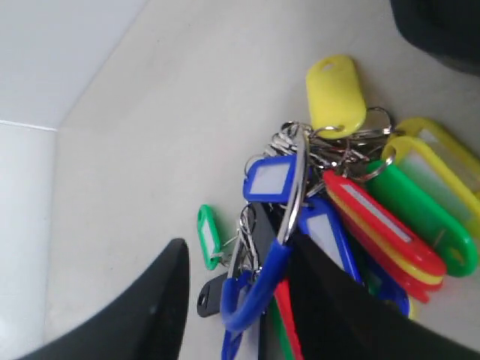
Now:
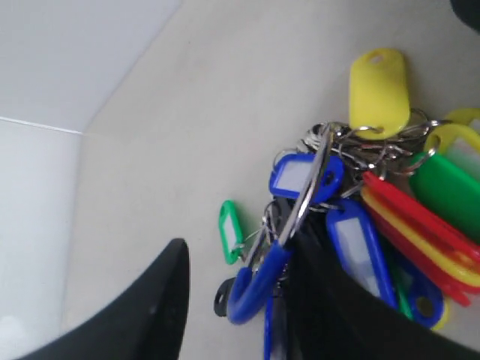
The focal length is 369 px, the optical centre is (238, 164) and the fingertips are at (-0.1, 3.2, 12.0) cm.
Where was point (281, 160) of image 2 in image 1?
[252, 166]
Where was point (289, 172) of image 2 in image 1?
[261, 178]
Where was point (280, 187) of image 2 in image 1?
[253, 192]
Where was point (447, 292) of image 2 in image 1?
[409, 290]
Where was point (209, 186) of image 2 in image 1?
[185, 190]
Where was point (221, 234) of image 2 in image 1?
[200, 238]
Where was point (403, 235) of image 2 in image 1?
[366, 234]
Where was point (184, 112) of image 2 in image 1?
[156, 112]
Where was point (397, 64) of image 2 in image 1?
[348, 71]
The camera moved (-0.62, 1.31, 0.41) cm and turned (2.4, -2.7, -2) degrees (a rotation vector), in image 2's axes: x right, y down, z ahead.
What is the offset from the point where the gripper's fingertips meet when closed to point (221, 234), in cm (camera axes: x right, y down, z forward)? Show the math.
Same point in image 1: (200, 238)
Lens distortion: small
With the camera's turn undone = (200, 238) rotated by (-2.4, 2.7, 2) degrees = (214, 253)
Shift in y = 253 - 234 = 19 px
Pixels from centre = 253 - 164 = 89 px
Depth = (focal length * move down - pixels from centre * move ahead) / shift = (369 * 1.31 - 89 * 0.41) / 19 = (483.39 - 36.49) / 19 = 446.9 / 19 = 23.5 cm
Right of the camera = (x - centre x) * depth / focal length = (221 - 238) * 23.5 / 369 = -1.1 cm
Down from the camera = (y - centre y) * depth / focal length = (234 - 164) * 23.5 / 369 = 4.5 cm
Offset = (right, down, depth) - fingertips = (-1.1, 4.5, 23.5) - (-0.1, 3.2, 12.0) = (-1.0, 1.3, 11.5) cm
Between the fingers? no
